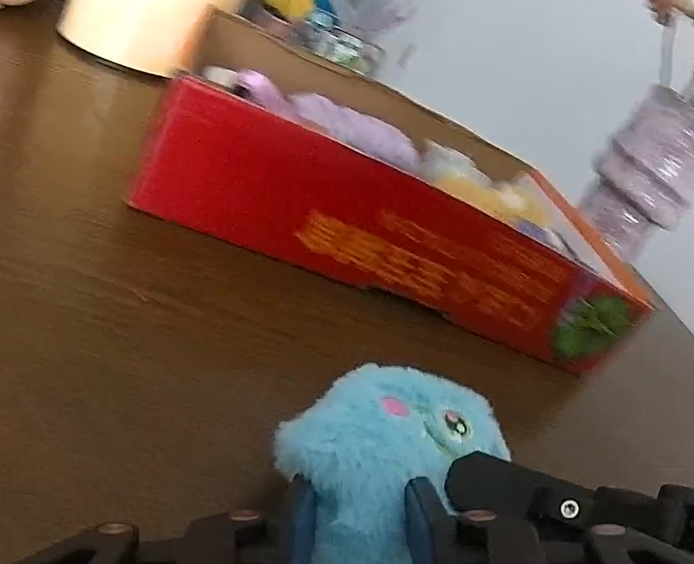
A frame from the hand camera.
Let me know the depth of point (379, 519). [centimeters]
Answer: 13.3 cm
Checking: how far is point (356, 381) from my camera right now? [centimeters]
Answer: 16.6 cm
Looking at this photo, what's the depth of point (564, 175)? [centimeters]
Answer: 112.5 cm
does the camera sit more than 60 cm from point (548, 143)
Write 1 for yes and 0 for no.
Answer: 1
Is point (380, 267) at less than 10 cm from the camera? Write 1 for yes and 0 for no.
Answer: 0
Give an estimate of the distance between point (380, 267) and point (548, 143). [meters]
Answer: 1.021 m
